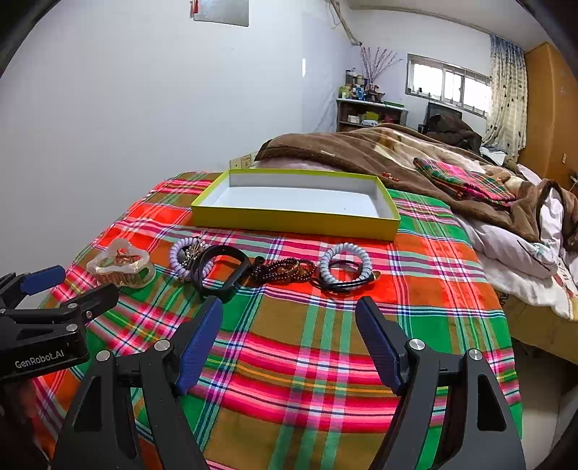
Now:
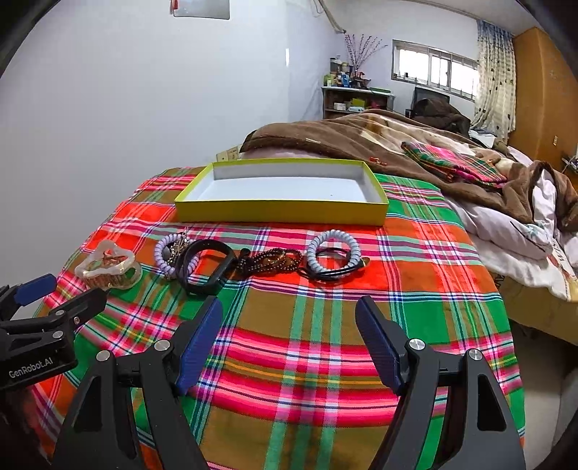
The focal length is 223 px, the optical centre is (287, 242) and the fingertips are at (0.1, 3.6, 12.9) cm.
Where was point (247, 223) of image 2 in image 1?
[262, 231]
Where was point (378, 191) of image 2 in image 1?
[391, 207]
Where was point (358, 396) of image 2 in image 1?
[364, 404]
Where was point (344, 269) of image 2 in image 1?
[355, 281]
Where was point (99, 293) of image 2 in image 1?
[113, 290]
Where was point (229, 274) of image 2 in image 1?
[243, 281]
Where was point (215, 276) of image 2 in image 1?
[229, 282]
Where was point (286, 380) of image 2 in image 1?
[295, 385]
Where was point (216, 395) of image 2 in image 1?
[226, 397]
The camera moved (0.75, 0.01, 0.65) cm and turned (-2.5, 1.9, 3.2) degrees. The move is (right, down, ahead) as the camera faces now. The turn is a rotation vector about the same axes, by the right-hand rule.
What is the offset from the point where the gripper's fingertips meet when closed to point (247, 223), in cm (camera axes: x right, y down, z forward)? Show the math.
Same point in image 1: (262, 231)
Lens distortion: small
Without the rotation = (262, 231) rotated by (2.5, -1.9, -3.2) degrees = (254, 223)
Shift in x = 254 − 247 = 7 px, too small to triangulate
Estimated depth ≈ 27.7 cm
Right of the camera ≈ -4.9 cm
Down from the camera ≈ -2.5 cm
Offset = (right, down, depth) − fingertips = (-4.9, -2.5, 27.7) − (0.1, 3.6, 12.9) = (-5.0, -6.1, 14.8) cm
Is that point where the fingertips would close? no
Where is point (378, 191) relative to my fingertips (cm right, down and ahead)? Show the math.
Same point in image 1: (391, 207)
Lens distortion: small
Without the rotation = (391, 207) rotated by (2.5, -1.9, -3.2) degrees = (381, 192)
Shift in x = 381 − 378 = 3 px, too small to triangulate
Estimated depth ≈ 28.5 cm
Right of the camera ≈ 12.7 cm
Down from the camera ≈ -7.1 cm
Offset = (right, down, depth) − fingertips = (12.7, -7.1, 28.5) − (0.1, 3.6, 12.9) = (12.6, -10.7, 15.6) cm
Is that point where the fingertips would close? no
